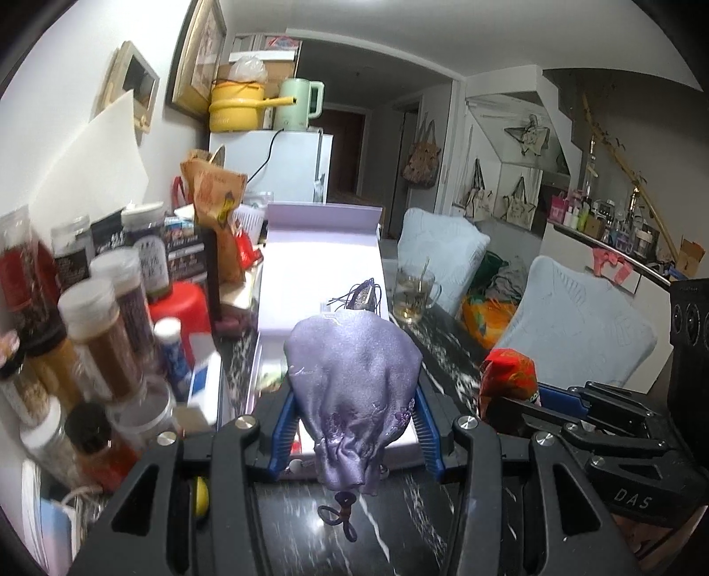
Give me the range from the camera to the purple satin drawstring pouch at pixel (354, 377). I need it in mm. Roughly is fine. Number only.
96
Depth to the dark marble counter at pixel (399, 532), please. I need it in mm. Roughly is fine. Number only.
210
Is the point at (543, 364) set back farther from the camera than the point at (380, 97)?
no
Camera-to-point at (270, 73) range? I need it in mm. Roughly is fine. Number only.
867
What's the depth to the point at (185, 384)? I need it in mm. Roughly is fine. Number only.
277
Determine the distance from the dark marble counter at pixel (399, 532) to the purple satin drawstring pouch at pixel (354, 377). I need it in mm. Roughly is fine. Number only.
254
From the camera, how far is the point at (530, 146)? I need it in mm. Roughly is fine. Number only.
1906
